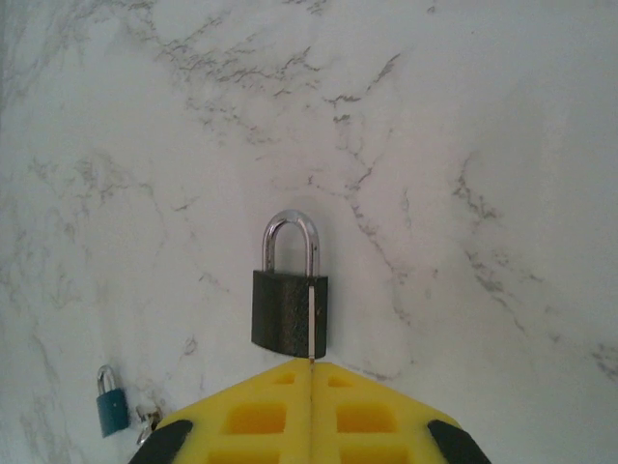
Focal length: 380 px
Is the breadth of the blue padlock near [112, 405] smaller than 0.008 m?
No.

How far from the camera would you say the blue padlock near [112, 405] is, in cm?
Approximately 23.1 cm.

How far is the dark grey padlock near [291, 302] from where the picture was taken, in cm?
Approximately 13.0 cm.

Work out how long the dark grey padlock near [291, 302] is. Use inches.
Approximately 2.0 in.

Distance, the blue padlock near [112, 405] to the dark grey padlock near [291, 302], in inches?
Approximately 6.8 in.

